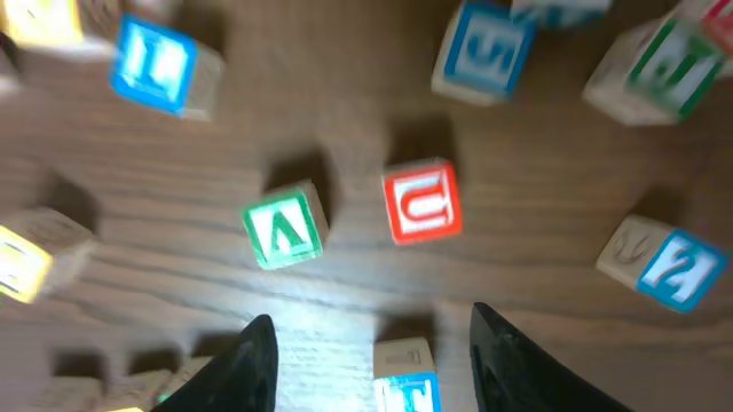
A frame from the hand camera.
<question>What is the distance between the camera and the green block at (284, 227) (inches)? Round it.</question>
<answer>Approximately 6 in.</answer>
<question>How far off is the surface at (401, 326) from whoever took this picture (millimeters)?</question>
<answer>Around 203 mm.</answer>
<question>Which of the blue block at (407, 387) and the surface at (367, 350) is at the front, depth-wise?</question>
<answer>It's the blue block at (407, 387).</answer>
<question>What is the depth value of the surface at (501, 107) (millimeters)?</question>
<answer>Roughly 180 mm from the viewpoint.</answer>
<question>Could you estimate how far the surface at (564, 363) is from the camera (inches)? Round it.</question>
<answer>The surface at (564, 363) sits about 8 in away.</answer>
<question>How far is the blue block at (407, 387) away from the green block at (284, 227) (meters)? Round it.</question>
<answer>Straight line: 0.10 m.</answer>
